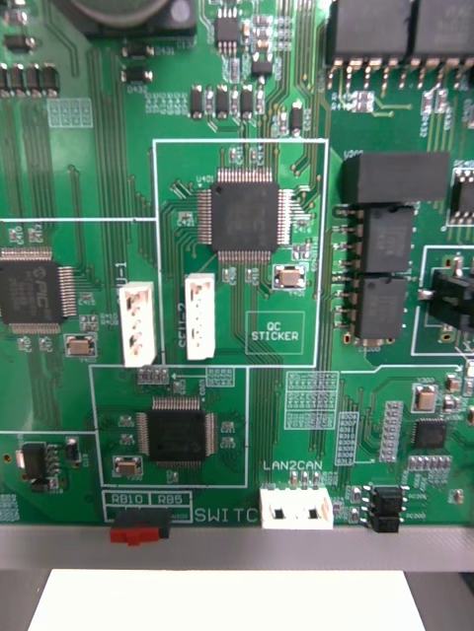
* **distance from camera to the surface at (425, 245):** 8 inches.
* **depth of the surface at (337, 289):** 9 inches.
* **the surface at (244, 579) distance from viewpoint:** 11 inches.
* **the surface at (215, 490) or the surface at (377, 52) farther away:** The surface at (215, 490).
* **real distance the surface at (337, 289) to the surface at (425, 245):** 2 inches.
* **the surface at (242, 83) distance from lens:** 8 inches.
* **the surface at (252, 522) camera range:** 10 inches.
